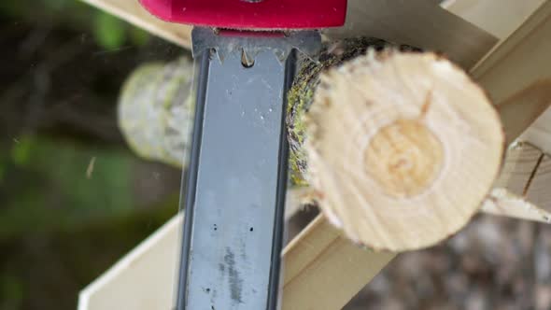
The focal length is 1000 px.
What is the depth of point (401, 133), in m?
0.65
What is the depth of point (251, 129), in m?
0.82
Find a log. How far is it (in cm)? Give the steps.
Location: (395, 147)
Endpoints: (290, 105), (490, 185)
Size in pixels = √((490 − 290)² + (185 − 105)²) = 215 px
Real size ≈ 14.0 cm
Distance from the camera = focal length × real size ÷ size in pixels = 1000 × 14.0 ÷ 215 = 65.1 cm
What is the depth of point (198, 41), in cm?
80.4
